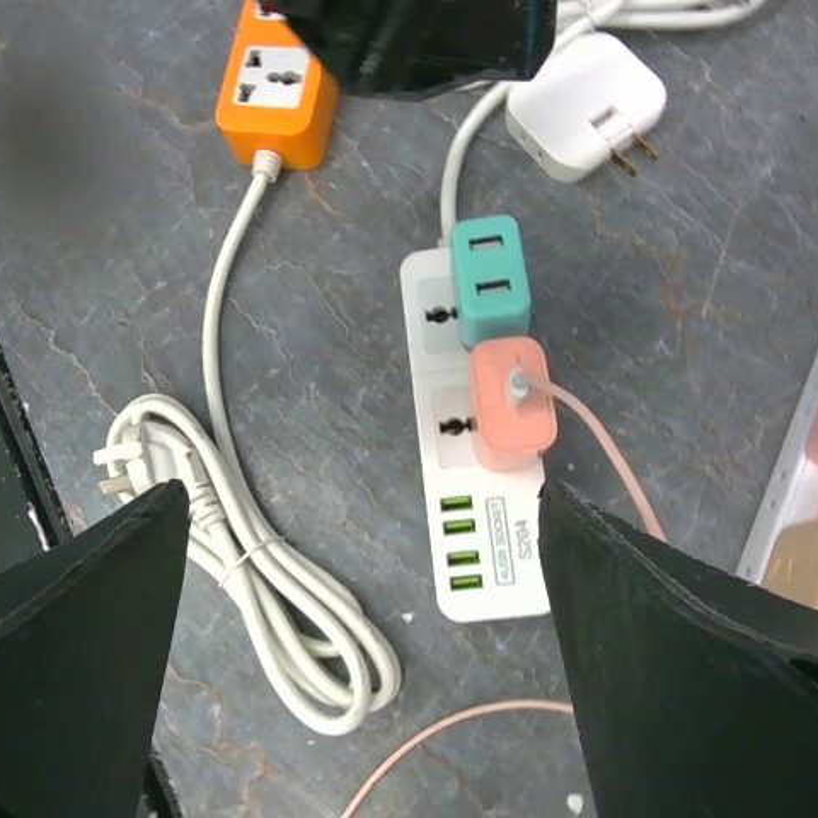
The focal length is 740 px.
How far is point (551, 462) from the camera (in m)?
0.326
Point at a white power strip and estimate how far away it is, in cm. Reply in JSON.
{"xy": [481, 503], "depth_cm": 29.5}
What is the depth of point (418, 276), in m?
0.321
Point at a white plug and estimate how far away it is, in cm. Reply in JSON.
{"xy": [581, 115], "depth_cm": 34.6}
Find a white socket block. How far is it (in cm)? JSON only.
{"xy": [275, 63], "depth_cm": 35.7}
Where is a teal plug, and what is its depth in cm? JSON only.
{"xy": [491, 273], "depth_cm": 27.0}
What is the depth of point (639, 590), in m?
0.092
